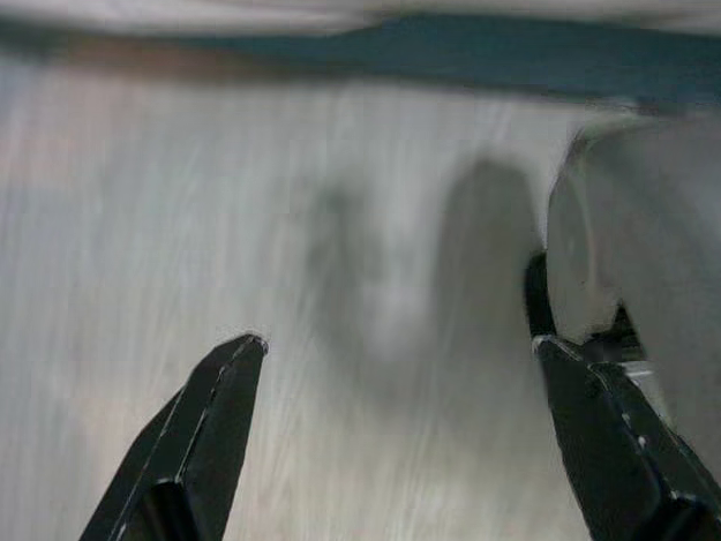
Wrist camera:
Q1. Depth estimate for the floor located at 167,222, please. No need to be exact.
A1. 0.61 m

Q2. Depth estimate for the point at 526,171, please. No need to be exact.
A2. 0.53 m

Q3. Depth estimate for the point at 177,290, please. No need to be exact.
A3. 0.61 m

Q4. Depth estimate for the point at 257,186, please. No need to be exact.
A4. 0.59 m

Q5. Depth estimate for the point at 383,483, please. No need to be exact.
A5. 0.55 m

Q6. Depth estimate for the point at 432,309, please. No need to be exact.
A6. 0.55 m

